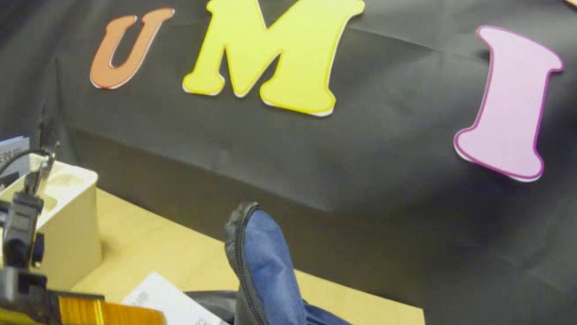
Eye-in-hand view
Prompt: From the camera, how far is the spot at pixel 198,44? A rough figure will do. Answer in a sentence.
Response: Its depth is about 59 centimeters.

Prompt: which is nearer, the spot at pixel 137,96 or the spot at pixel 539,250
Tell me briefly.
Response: Looks like the spot at pixel 539,250.

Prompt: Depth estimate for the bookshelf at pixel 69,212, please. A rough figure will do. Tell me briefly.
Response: Looks like 36 centimeters.

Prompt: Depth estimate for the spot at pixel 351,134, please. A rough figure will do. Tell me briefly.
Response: About 49 centimeters from the camera.

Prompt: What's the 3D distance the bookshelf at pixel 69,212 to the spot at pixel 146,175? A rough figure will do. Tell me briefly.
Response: Estimated: 36 centimeters.

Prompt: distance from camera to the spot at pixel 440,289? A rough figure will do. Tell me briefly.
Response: 47 centimeters, roughly.

